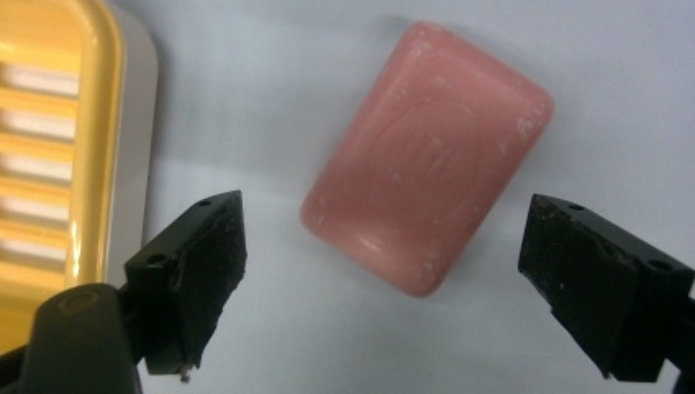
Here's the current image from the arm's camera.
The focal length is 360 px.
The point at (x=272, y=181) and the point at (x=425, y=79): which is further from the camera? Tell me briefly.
Probably the point at (x=272, y=181).
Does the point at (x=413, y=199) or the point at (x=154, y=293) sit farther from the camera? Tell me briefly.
Looks like the point at (x=413, y=199).
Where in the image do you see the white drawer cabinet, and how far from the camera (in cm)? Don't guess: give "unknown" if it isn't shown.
unknown
